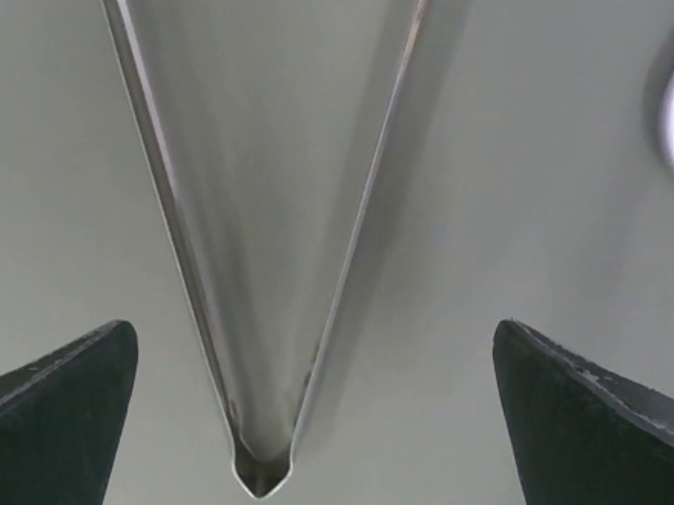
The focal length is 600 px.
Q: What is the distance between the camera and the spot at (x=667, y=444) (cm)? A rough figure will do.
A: Approx. 8 centimeters
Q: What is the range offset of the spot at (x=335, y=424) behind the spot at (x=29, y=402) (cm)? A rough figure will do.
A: Approx. 15 centimeters
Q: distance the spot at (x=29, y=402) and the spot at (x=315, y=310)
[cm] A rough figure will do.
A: Approx. 15 centimeters
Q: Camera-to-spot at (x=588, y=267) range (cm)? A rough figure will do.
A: Approx. 23 centimeters
